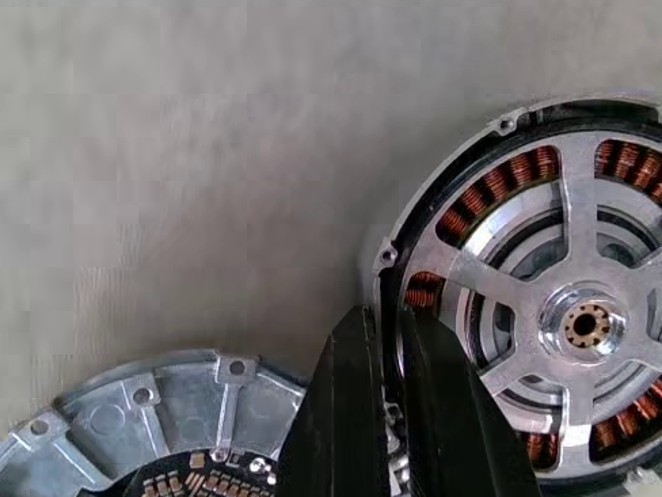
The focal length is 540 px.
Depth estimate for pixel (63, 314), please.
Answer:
About 10.8 centimeters.
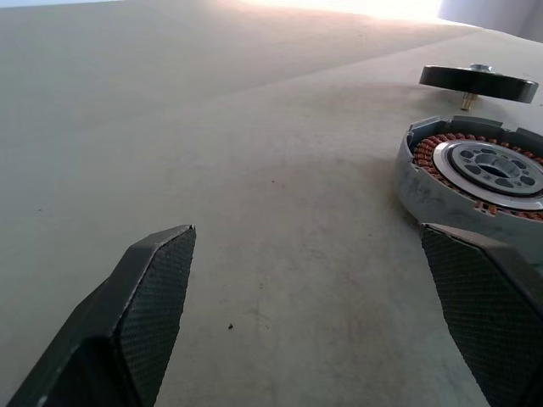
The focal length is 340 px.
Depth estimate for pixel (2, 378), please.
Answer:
About 8.5 centimeters.
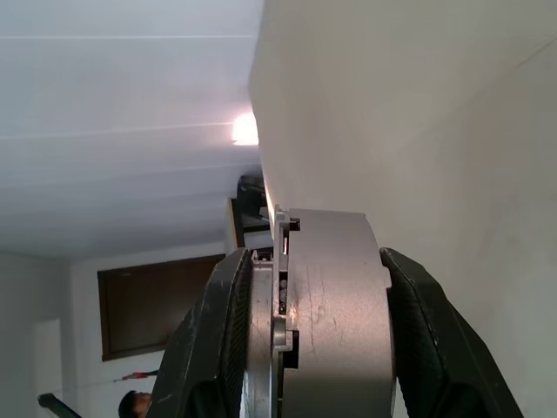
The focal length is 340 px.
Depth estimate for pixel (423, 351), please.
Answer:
About 6.8 centimeters.
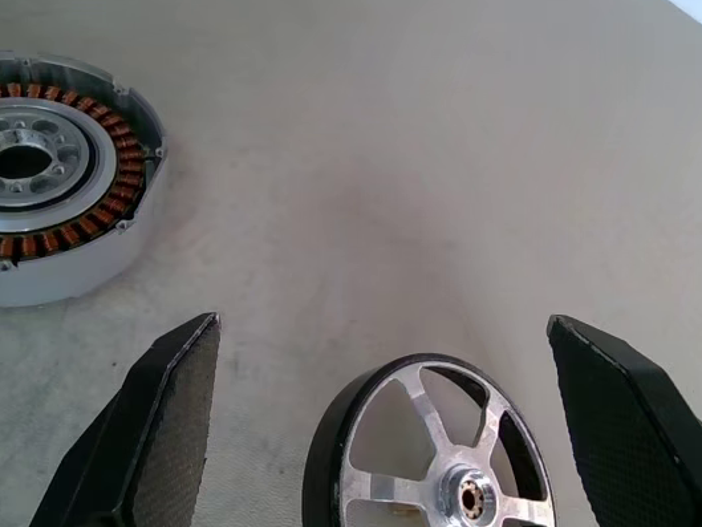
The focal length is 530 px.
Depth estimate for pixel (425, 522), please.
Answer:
About 13.9 centimeters.
